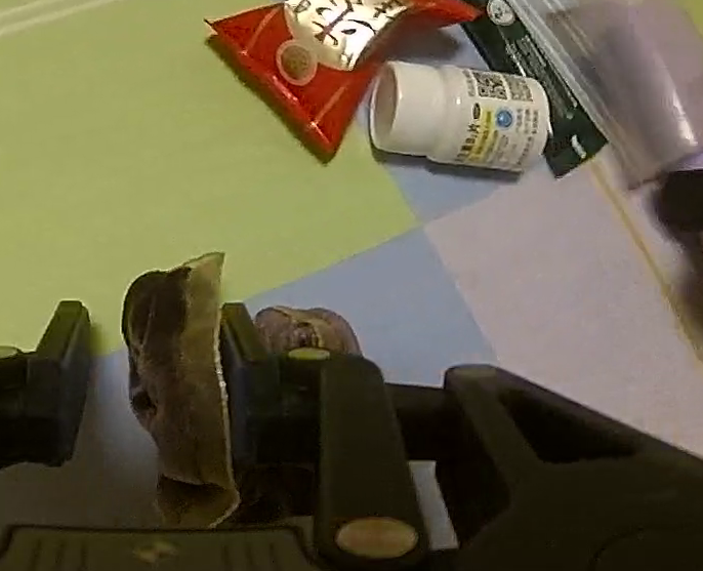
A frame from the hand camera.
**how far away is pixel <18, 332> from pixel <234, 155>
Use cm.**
7.3

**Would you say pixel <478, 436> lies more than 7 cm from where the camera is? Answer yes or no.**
yes

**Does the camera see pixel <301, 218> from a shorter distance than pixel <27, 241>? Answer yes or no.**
no

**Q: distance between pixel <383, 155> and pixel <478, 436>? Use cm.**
13.6

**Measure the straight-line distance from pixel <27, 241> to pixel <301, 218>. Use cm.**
7.1

